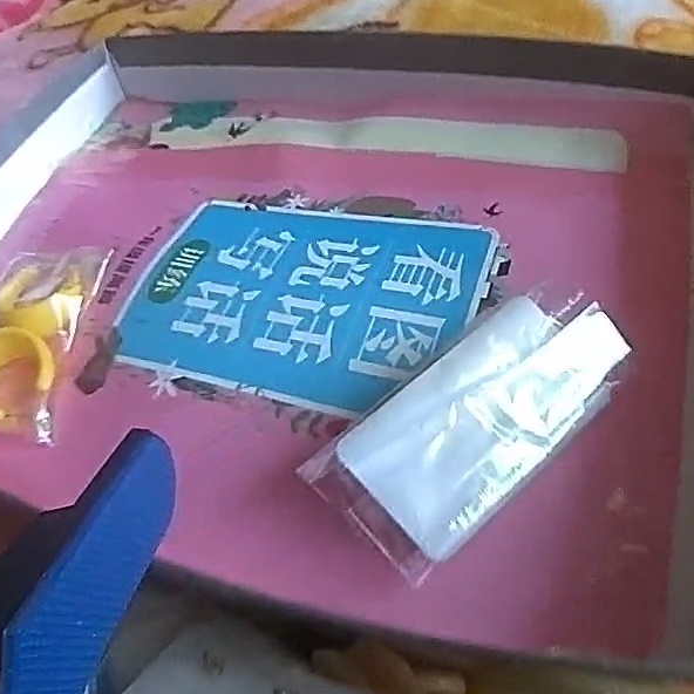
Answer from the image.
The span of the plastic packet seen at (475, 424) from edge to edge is 4.0 cm.
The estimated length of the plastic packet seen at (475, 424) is 8.9 cm.
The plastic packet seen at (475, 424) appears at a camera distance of 17.8 cm.
